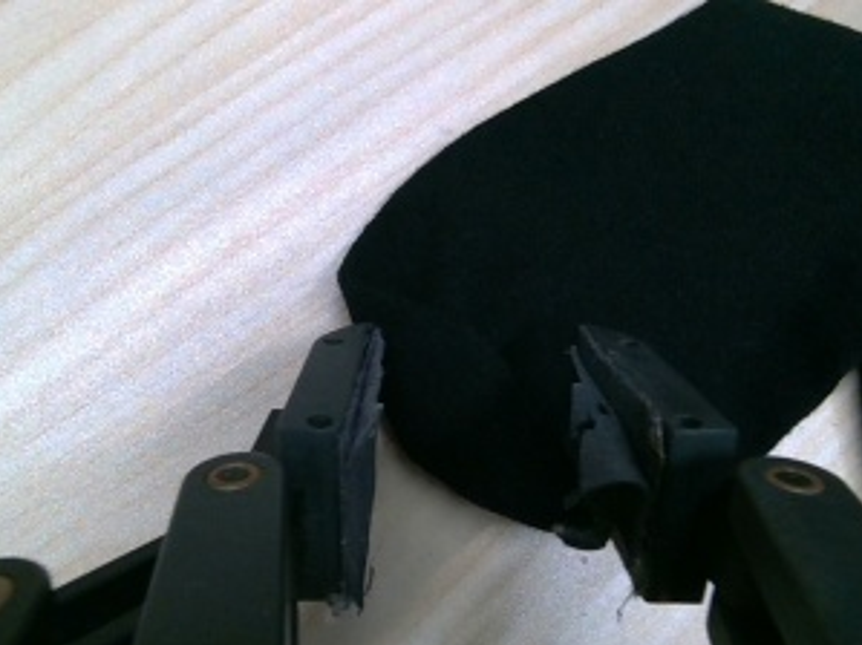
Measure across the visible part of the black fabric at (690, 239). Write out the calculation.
True size ≈ 8.5 cm
Edge pixels: (596, 65), (792, 427)
Apparent size = sqrt((792 - 596)^2 + (427 - 65)^2) = 412 px
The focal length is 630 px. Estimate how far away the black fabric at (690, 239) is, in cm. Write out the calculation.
Depth = focal length * true size / apparent size = 630 * 8.5 / 412 = 13.0 cm
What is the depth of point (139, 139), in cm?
11.7
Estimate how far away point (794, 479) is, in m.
0.066
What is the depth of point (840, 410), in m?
0.127
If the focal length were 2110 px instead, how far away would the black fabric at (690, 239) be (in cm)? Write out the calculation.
Depth = focal length * true size / apparent size = 2110 * 8.5 / 412 = 43.5 cm
